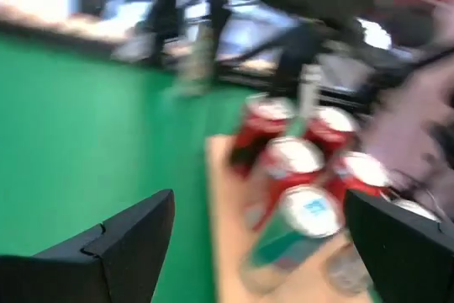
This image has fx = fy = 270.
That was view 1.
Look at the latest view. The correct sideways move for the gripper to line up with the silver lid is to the right.
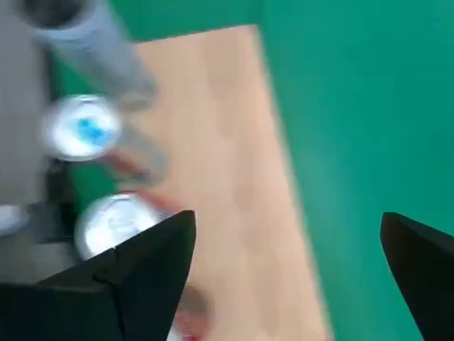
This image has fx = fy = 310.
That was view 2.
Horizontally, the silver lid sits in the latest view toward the left.
